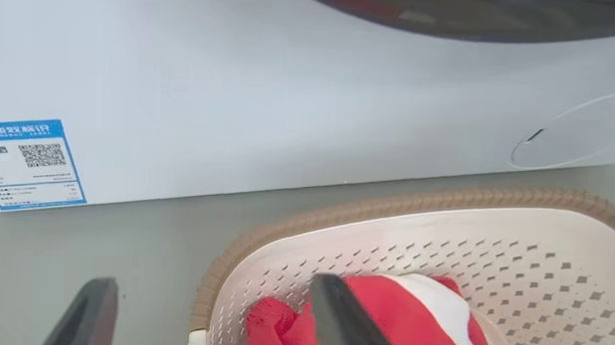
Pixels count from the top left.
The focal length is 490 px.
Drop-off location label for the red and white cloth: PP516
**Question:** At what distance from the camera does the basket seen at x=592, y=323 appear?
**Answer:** Around 36.8cm.

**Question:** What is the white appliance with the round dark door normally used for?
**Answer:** Washing or drying clothes

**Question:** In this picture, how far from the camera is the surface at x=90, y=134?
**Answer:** The surface at x=90, y=134 sits about 29.5cm away.

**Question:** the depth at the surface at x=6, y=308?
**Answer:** Looks like 36.0cm.

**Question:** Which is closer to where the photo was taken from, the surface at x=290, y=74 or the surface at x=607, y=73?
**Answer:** Looks like the surface at x=290, y=74.

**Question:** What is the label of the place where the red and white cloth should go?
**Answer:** The red and white cloth should go to PP516.

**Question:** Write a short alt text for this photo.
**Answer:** Gripper over a laundry basket beside a white appliance

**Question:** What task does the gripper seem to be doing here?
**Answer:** It seems to be handling laundry at a basket in front of a washing machine.

